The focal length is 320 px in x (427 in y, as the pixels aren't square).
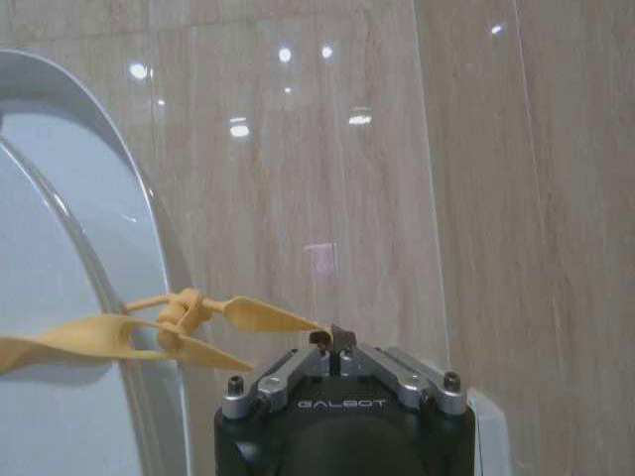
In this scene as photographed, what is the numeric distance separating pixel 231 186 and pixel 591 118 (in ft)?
1.558

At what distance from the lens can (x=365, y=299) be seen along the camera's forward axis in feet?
1.729

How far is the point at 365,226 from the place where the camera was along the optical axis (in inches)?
21.36

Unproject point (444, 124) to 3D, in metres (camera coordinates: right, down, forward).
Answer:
(0.197, -0.141, 0.517)

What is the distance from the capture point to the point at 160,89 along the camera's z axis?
56.5cm

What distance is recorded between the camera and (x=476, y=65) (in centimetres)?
41.4

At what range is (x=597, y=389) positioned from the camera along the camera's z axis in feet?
0.870

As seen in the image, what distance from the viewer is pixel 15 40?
0.558 meters

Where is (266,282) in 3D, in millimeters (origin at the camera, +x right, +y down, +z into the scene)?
(-93, 51, 533)

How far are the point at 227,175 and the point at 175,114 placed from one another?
126 millimetres

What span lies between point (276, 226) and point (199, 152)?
16.7 centimetres

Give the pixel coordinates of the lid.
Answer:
(61, 198)

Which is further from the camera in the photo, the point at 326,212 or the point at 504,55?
the point at 326,212

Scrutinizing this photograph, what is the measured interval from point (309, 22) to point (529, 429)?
57.6 centimetres

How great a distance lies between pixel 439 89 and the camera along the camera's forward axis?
525mm

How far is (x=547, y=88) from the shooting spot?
298 mm

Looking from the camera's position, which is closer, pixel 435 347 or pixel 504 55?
pixel 504 55

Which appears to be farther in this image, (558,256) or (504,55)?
(504,55)
